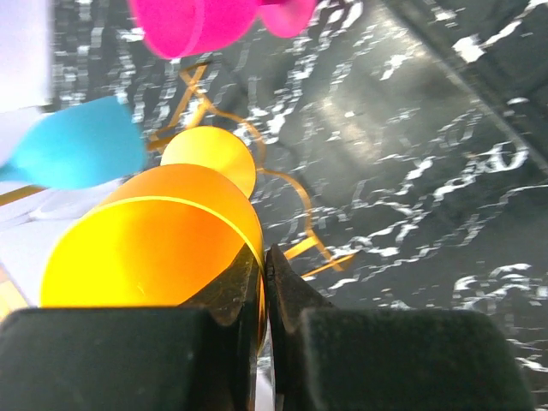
**Give me the depth of point <382, 34>. Reply in plain English.**
About 320 mm.

**How far do you reckon point <23, 28> is from point <382, 34>? Reply in plain English.**
That's roughly 753 mm.

**If I'm looking through this camera, how far away is point <362, 51>? Reply in plain English.**
I'd say 339 mm.

